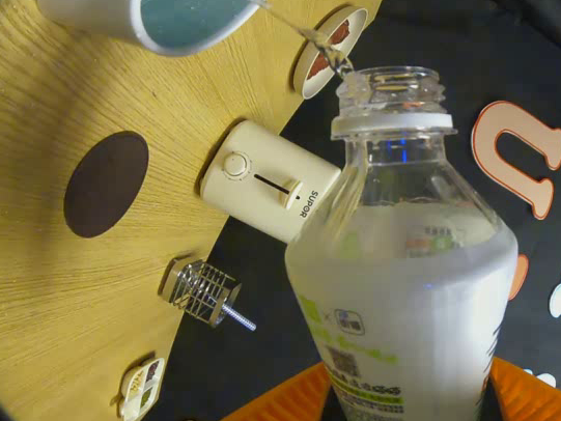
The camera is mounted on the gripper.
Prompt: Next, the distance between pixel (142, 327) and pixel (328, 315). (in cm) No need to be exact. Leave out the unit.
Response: 47

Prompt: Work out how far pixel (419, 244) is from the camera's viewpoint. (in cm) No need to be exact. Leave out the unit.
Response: 7

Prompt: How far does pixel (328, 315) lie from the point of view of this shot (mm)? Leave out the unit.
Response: 78

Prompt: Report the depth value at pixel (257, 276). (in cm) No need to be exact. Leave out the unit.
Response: 65

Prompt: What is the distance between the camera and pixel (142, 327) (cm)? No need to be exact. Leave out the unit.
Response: 45

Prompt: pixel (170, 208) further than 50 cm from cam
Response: No

